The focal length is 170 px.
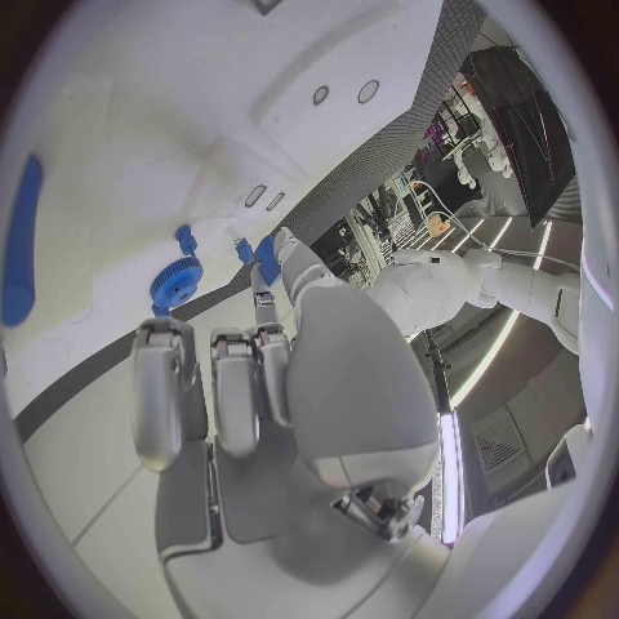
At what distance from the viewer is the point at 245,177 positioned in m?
0.118

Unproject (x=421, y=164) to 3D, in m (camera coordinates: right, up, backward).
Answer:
(1.414, 1.398, -1.528)

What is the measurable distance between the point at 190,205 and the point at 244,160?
0.047m

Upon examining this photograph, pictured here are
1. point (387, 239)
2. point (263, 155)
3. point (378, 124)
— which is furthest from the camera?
point (387, 239)

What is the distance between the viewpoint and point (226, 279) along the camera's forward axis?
12.26 inches

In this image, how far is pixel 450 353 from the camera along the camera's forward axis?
8.129ft

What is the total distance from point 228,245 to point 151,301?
4.37 inches

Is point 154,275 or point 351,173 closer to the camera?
point 154,275

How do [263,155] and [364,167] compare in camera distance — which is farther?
[364,167]

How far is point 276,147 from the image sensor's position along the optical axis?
0.365 ft

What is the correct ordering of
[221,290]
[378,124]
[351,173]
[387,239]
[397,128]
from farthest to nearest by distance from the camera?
[387,239] > [221,290] > [351,173] > [397,128] > [378,124]

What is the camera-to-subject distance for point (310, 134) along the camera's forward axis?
0.385 ft

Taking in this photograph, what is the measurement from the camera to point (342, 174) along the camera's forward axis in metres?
0.252

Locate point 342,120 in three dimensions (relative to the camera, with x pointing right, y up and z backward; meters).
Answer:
(0.035, 0.136, -0.119)

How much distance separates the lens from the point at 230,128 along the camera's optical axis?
2.94 inches

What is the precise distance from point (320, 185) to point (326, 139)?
0.360ft

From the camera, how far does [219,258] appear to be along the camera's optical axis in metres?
0.219

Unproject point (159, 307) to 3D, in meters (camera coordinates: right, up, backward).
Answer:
(-0.169, 0.002, -0.164)

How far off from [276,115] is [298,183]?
10.4 centimetres

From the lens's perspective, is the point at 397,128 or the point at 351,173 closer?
the point at 397,128

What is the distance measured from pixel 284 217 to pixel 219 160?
0.174 m

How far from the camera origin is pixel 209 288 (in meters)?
0.284

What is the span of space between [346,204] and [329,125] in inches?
14.37
